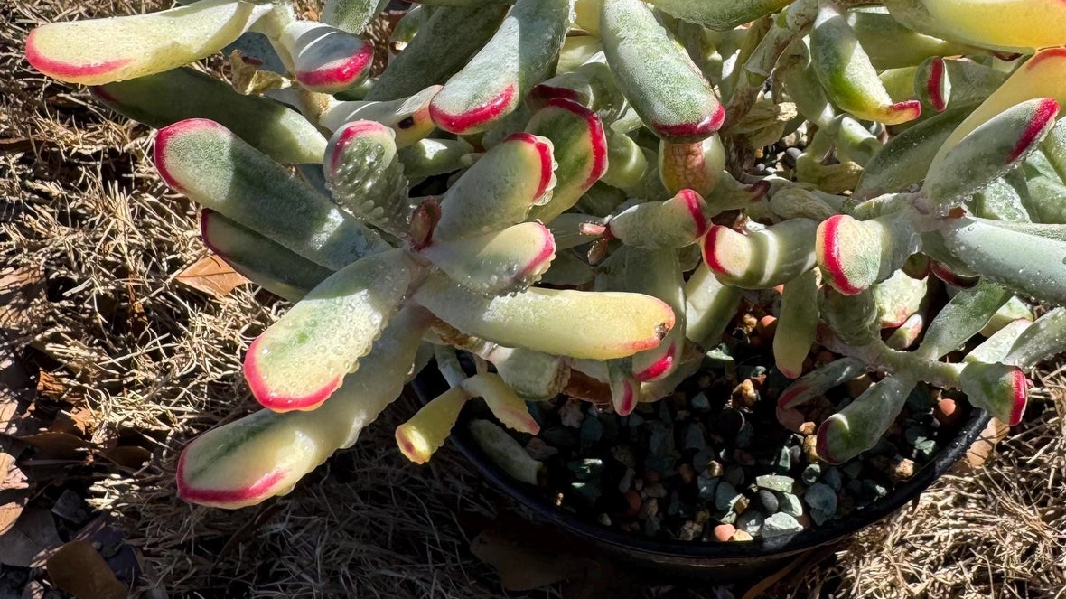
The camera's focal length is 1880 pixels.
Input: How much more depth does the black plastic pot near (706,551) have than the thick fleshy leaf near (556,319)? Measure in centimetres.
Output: 12.6
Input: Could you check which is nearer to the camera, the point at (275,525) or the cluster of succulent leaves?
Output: cluster of succulent leaves
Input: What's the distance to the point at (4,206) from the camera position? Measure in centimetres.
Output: 71.7
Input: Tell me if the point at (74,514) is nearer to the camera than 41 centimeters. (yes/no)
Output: No
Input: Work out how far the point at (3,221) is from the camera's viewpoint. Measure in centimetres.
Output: 71.3
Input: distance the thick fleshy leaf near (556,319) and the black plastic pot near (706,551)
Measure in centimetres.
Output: 15.5
